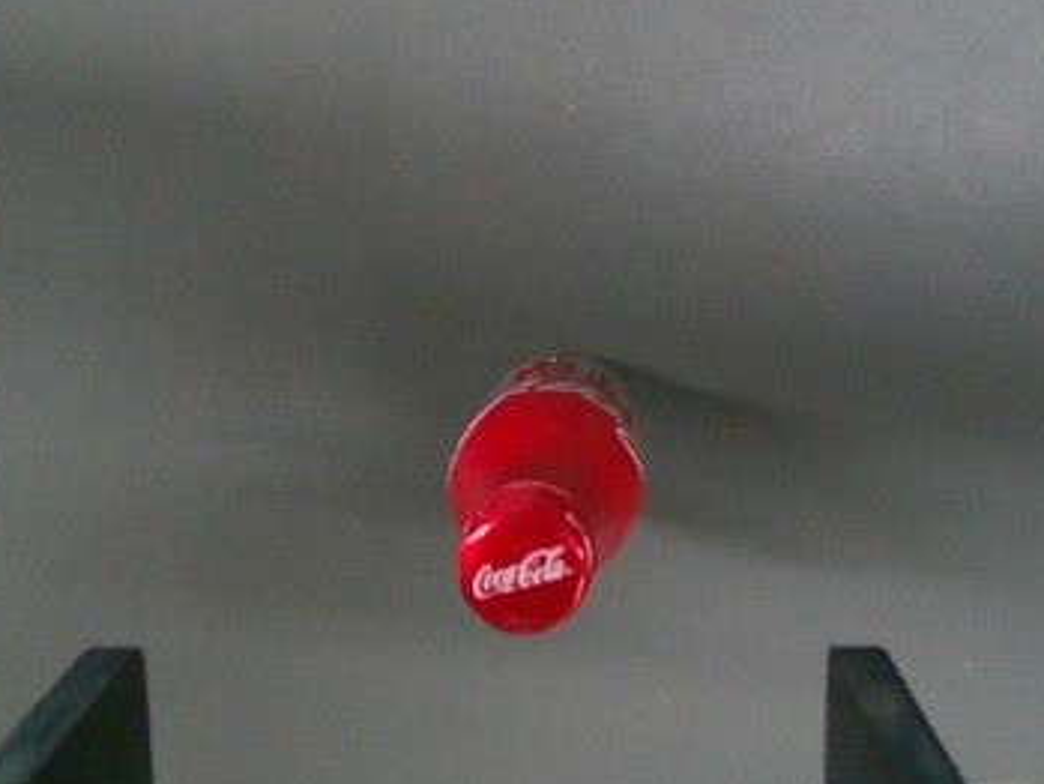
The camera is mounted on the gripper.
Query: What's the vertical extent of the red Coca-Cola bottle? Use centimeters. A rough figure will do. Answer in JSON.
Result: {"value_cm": 18}
